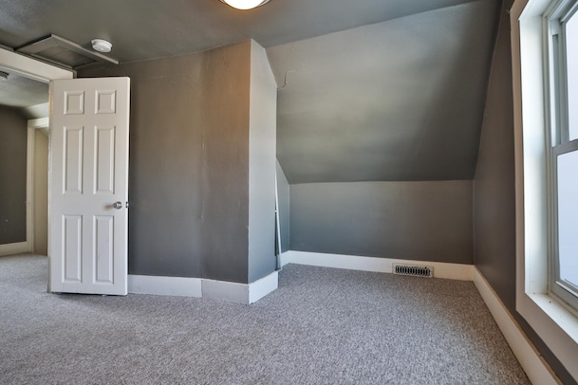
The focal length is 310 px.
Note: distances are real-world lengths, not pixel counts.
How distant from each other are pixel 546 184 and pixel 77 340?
2879 mm

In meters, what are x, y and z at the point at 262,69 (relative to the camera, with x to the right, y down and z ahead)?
(-0.24, -1.12, 2.86)

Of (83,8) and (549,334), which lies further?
(83,8)

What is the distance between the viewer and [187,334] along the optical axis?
6.90ft

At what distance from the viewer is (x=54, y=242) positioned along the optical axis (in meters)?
2.93

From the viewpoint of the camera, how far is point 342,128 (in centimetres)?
331

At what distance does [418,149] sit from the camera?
332 centimetres

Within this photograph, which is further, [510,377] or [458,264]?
[458,264]

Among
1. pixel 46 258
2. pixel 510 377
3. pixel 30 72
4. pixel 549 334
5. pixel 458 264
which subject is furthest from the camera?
pixel 46 258

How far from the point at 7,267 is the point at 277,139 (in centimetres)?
385

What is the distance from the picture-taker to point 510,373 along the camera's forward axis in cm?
168

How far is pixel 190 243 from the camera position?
9.59 feet

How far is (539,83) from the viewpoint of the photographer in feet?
5.39

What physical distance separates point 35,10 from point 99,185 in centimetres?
141

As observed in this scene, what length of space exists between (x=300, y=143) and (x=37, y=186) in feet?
15.0

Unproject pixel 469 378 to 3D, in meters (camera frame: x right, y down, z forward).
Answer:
(0.92, 0.95, 1.63)

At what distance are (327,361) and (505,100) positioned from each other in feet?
6.56

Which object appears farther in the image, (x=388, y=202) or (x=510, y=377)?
(x=388, y=202)

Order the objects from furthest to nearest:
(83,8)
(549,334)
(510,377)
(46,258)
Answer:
(46,258), (83,8), (510,377), (549,334)

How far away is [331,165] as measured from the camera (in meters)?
3.77

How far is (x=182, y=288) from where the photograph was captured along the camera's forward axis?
9.55 feet

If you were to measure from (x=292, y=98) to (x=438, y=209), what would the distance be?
2071 mm

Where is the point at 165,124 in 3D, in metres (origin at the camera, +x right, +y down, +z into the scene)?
(-1.19, -0.66, 3.01)
